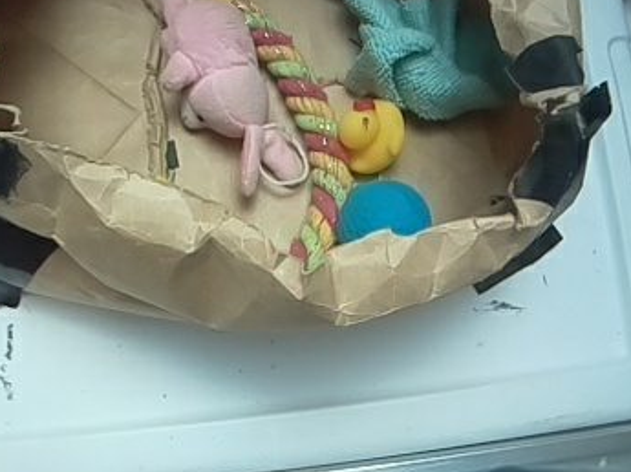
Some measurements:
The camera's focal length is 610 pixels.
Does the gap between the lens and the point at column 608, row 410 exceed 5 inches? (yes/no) yes
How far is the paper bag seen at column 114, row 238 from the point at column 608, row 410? 250 millimeters
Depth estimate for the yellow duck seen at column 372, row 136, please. 289 millimeters
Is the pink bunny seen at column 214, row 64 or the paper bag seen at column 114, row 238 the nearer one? the paper bag
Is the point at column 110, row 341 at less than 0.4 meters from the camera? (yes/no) yes
